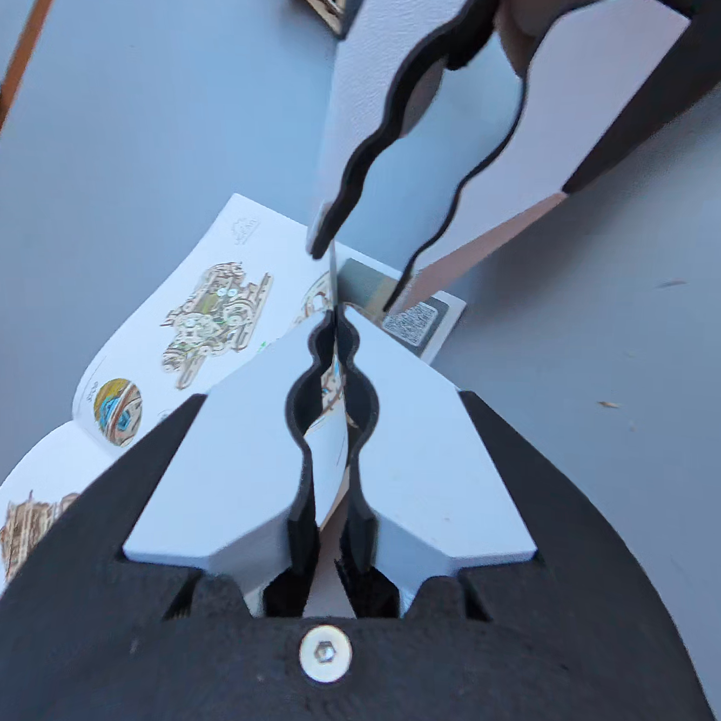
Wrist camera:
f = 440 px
A string stretched from the spot at pixel (363,567) to the spot at pixel (173,719) would measure 121 millimetres.
A string stretched from the spot at pixel (588,459) to the spot at pixel (716,201) would measure 121 millimetres.
A string stretched from the spot at pixel (680,194) to the spot at pixel (637,210) would measure 18 millimetres.
From the viewpoint of this photo, the spot at pixel (680,194) is 191 millimetres away.
Relative to the camera, the spot at pixel (173,719) sits at a depth of 45 millimetres.
The spot at pixel (666,363) sits 176 millimetres from the camera.
The depth at the spot at pixel (363,567) is 159 millimetres.
The camera is separated from the spot at pixel (637,210) by 193 millimetres.
